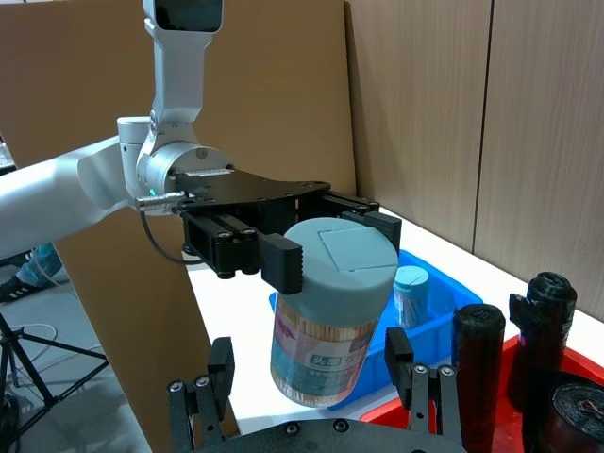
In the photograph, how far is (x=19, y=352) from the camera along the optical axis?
1221mm

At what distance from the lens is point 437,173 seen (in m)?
0.722

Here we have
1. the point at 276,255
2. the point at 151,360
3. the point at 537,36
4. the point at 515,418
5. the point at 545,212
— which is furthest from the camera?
the point at 151,360

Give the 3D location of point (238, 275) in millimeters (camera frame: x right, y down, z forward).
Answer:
(-122, 94, 730)

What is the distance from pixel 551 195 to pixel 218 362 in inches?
21.66

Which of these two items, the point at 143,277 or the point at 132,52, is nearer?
the point at 132,52

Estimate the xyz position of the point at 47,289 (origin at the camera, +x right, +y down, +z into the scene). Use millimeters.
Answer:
(-1436, 353, 2092)

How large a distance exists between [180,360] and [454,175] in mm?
779

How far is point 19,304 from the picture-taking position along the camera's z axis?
2000 mm

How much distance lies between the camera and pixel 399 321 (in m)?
0.539

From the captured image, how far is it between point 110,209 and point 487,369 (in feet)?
1.245

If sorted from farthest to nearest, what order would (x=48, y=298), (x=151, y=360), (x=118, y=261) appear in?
(x=48, y=298) → (x=151, y=360) → (x=118, y=261)

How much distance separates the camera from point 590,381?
0.803ft

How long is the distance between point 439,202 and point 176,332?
0.679 m

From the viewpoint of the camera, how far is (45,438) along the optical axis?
1.203 meters

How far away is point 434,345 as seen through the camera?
45.7cm

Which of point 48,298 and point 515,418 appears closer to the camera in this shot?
point 515,418

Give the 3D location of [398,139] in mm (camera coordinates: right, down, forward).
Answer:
(212, -190, 802)

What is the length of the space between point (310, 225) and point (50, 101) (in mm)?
732

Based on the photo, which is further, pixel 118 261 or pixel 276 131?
pixel 276 131

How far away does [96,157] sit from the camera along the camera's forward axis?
1.178 feet

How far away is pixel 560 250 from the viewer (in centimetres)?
53.2

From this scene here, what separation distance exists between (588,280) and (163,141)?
0.566 metres
